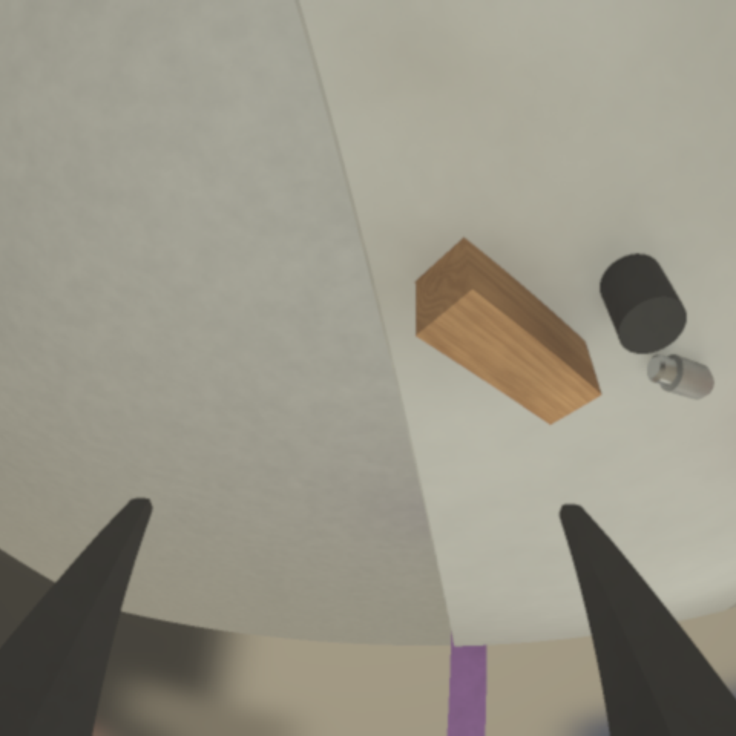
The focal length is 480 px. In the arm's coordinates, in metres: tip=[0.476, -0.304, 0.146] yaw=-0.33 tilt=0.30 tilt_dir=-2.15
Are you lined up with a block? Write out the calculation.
Block: pixel (503, 333)
Going straight down, the gripper lands at: (382, 223)
Offset right in the picture ≈ 0.050 m
Offset up in the picture ≈ -0.024 m
Picture right, in the arm's axes = (cos(yaw), sin(yaw)) = (cos(-0.33), sin(-0.33)) = (0.946, -0.324)
Picture up, in the arm's axes = (-sin(yaw), cos(yaw)) = (0.324, 0.946)
Move = offset right * picture right + offset up * picture up = 0.050 * (0.946, -0.324) + (-0.024) * (0.324, 0.946) = (0.040, -0.039) m
New position = tip + move = (0.476, -0.304) + (0.040, -0.039) = (0.516, -0.343) m
Distance to move = sqrt(0.040^2 + (-0.039)^2) = 0.056 m
Lined up (within 0.02 m)? 0.056 >= 0.02, so no
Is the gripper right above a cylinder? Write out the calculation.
Cylinder: pixel (641, 304)
Going straight down, the gripper lands at: (382, 223)
Offset right in the picture ≈ 0.108 m
Offset up in the picture ≈ -0.005 m
Picture right, in the arm's axes = (cos(yaw), sin(yaw)) = (cos(-0.33), sin(-0.33)) = (0.946, -0.324)
Picture up, in the arm's axes = (-sin(yaw), cos(yaw)) = (0.324, 0.946)
Move = offset right * picture right + offset up * picture up = 0.108 * (0.946, -0.324) + (-0.005) * (0.324, 0.946) = (0.101, -0.040) m
New position = tip + move = (0.476, -0.304) + (0.101, -0.040) = (0.577, -0.344) m
Distance to move = sqrt(0.101^2 + (-0.040)^2) = 0.109 m
Lined up (within 0.02 m)? 0.109 >= 0.02, so no
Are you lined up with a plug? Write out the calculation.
Plug: pixel (681, 376)
Going straight down, the gripper lands at: (382, 223)
Offset right in the picture ≈ 0.165 m
Offset up in the picture ≈ -0.059 m
Picture right, in the arm's axes = (cos(yaw), sin(yaw)) = (cos(-0.33), sin(-0.33)) = (0.946, -0.324)
Picture up, in the arm's axes = (-sin(yaw), cos(yaw)) = (0.324, 0.946)
Move = offset right * picture right + offset up * picture up = 0.165 * (0.946, -0.324) + (-0.059) * (0.324, 0.946) = (0.137, -0.109) m
New position = tip + move = (0.476, -0.304) + (0.137, -0.109) = (0.613, -0.413) m
Distance to move = sqrt(0.137^2 + (-0.109)^2) = 0.175 m
Lined up (within 0.02 m)? 0.175 >= 0.02, so no
